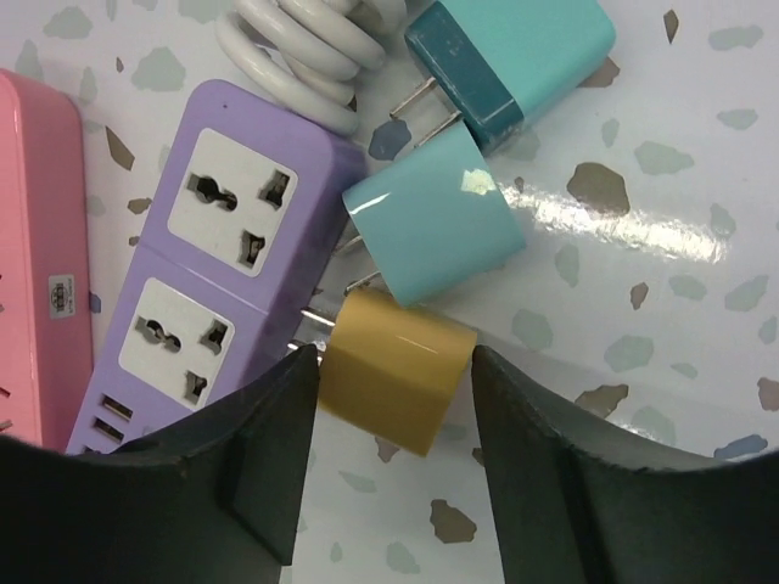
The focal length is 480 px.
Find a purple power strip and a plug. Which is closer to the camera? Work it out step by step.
Purple power strip: pixel (125, 406), depth ≈ 16.0 cm
Plug: pixel (433, 219), depth ≈ 13.6 cm
Depths: 13.6 < 16.0
Answer: plug
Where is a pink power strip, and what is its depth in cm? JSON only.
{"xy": [44, 273], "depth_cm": 16.7}
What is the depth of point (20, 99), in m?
0.155
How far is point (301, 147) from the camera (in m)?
0.133
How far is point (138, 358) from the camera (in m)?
0.154
